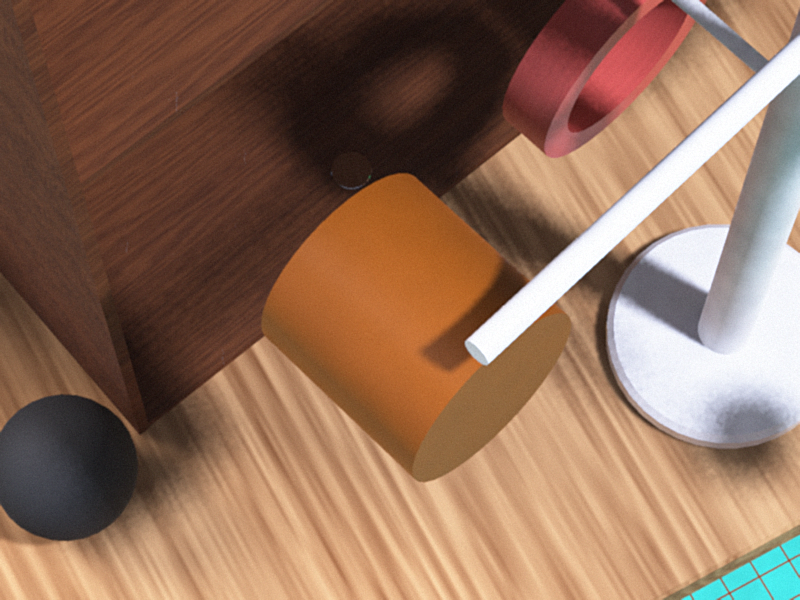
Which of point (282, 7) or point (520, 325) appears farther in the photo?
point (282, 7)

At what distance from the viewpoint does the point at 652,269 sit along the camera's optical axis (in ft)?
4.038

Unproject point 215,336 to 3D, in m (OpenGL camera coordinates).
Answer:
(-0.088, -0.017, -1.227)

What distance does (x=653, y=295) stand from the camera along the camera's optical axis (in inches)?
48.27

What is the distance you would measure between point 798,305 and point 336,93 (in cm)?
24.8

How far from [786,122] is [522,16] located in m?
0.329

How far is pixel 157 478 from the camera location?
1208mm

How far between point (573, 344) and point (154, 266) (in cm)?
20.4

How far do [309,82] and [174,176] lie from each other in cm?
8.2

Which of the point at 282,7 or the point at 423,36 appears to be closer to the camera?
the point at 282,7

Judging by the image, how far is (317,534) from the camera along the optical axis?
1.198m

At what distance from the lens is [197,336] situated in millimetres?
1227

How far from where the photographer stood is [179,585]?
1.190m

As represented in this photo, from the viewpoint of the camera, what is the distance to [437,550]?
1196 mm

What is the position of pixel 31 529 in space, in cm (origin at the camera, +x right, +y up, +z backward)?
(-16.5, -10.3, -115.9)

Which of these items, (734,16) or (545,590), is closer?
(545,590)

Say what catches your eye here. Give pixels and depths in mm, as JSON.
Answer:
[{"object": "ball", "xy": [66, 467], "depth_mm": 1142}]

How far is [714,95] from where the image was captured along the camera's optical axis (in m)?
1.279
